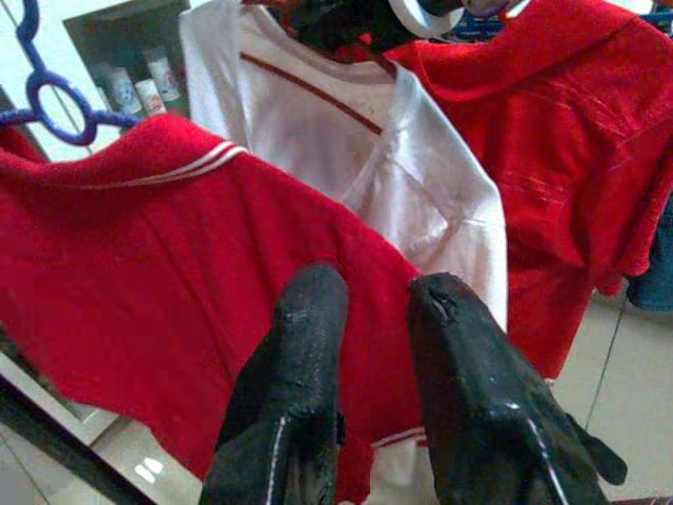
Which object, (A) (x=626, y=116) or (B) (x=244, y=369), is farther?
(A) (x=626, y=116)

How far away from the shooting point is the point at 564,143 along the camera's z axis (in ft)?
1.18

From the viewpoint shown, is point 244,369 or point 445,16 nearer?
point 244,369

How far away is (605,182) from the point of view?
0.36 meters

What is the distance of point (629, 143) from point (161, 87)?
0.86 metres

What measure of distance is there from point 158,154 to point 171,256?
6.6cm

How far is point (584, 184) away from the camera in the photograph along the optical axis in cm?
37.4

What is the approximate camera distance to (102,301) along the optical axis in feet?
0.92

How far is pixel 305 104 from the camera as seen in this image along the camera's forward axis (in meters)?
0.33

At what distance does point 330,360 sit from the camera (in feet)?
0.22

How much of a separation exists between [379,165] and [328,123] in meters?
0.06

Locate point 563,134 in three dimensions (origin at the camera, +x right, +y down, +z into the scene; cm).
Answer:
(18.7, -9.8, 35.7)

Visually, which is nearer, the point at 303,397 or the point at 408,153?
the point at 303,397

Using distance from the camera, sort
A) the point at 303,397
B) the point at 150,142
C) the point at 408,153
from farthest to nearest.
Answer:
the point at 408,153 > the point at 150,142 > the point at 303,397

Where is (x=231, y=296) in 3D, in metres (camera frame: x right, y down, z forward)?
(-0.063, 0.026, 0.250)

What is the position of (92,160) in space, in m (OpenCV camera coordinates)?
(-0.122, -0.045, 0.210)

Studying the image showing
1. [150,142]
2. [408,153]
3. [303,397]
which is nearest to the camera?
[303,397]

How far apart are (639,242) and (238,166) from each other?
35.1 centimetres

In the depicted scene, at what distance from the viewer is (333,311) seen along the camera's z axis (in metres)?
0.08

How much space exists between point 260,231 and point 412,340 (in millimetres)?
150

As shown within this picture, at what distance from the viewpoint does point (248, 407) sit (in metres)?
0.06

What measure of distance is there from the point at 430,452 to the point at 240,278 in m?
0.18

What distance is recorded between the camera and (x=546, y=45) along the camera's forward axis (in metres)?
0.32
